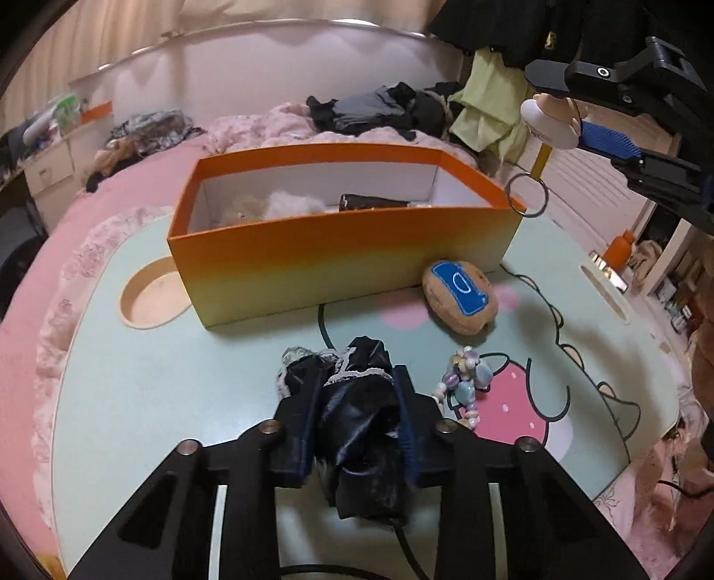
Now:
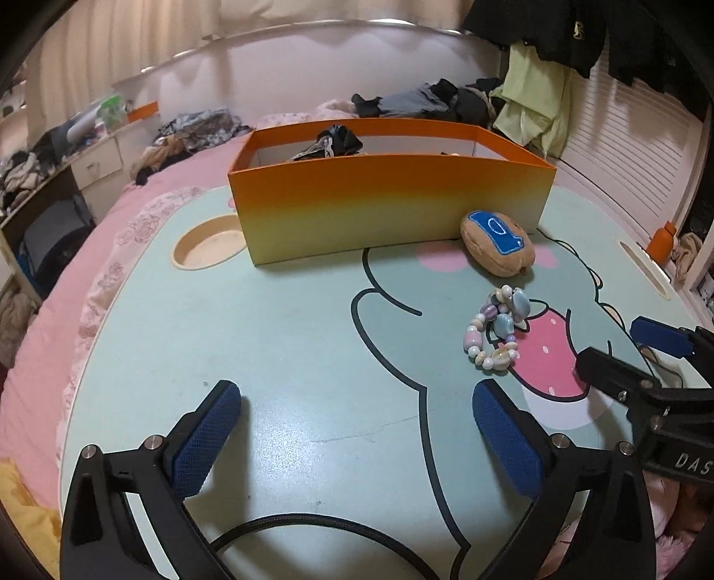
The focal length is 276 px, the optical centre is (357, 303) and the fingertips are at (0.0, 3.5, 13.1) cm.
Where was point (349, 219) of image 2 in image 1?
[302, 281]
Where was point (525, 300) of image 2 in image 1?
[488, 372]
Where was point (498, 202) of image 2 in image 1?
[462, 248]
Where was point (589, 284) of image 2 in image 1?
[550, 325]
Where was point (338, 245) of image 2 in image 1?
[293, 304]
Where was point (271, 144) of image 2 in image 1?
[219, 173]
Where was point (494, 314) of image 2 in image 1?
[455, 383]
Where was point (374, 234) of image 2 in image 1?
[330, 291]
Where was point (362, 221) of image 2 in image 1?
[317, 281]
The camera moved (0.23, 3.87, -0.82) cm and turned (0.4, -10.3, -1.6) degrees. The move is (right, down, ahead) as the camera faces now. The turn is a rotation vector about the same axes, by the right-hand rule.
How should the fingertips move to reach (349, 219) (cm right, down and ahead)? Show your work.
Same point in image 1: (302, 281)
Lens distortion: small
Without the rotation = (302, 281) rotated by (-0.4, 10.3, 1.6) degrees = (353, 283)
Parallax in y = 283 − 219 = 64 px
Pixels from centre = 283 − 303 = -20 px
Depth = (focal length × move down − pixels from centre × move ahead) / parallax = (276 × 3.87 − (-20) × (-0.82)) / 64 = (1068.12 − 16.4) / 64 = 1051.72 / 64 = 16.4 cm
Right of the camera ≈ -0.5 cm
Down from the camera ≈ -5.2 cm
Offset = (right, down, depth) − fingertips = (-0.5, -5.2, 16.4) − (0.0, 3.5, 13.1) = (-0.5, -8.7, 3.3) cm
Is that point where the fingertips would close? no
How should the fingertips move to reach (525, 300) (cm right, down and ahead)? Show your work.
Same point in image 1: (488, 372)
Lens distortion: too large to triangulate
Estimated depth ≈ 12.0 cm
Right of the camera ≈ 8.5 cm
Down from the camera ≈ -0.1 cm
Offset = (right, down, depth) − fingertips = (8.5, -0.1, 12.0) − (0.0, 3.5, 13.1) = (8.5, -3.6, -1.1) cm
Is that point where the fingertips would close? no
